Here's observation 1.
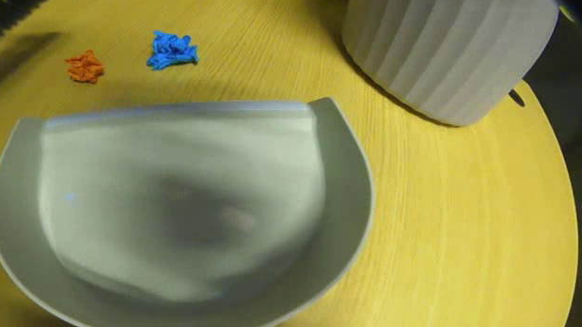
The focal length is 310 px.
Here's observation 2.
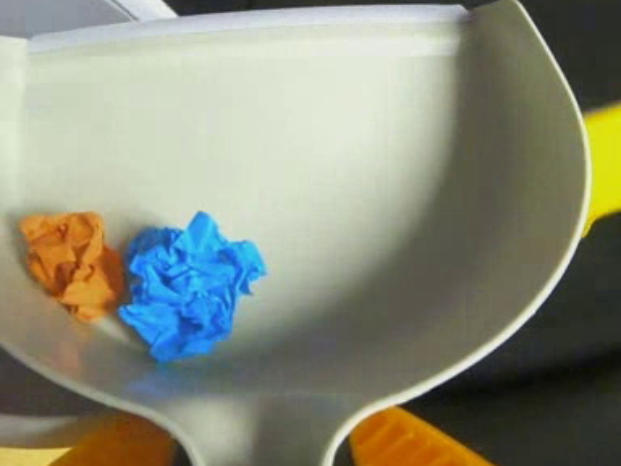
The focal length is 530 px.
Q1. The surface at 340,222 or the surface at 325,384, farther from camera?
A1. The more distant is the surface at 340,222.

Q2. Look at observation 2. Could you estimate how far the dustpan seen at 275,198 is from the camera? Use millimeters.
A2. The camera is 171 millimeters from the dustpan seen at 275,198.

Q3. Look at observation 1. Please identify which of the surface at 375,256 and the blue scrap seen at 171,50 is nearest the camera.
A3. Closer: the surface at 375,256

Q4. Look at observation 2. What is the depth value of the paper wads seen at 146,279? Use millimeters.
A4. I'd estimate 153 millimeters.

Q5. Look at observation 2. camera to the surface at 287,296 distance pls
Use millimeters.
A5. Its depth is about 164 millimeters.

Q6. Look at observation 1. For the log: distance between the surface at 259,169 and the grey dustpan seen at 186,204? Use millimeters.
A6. Around 48 millimeters, point to point.

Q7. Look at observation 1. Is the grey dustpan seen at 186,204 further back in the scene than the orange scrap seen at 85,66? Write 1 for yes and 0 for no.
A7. 0

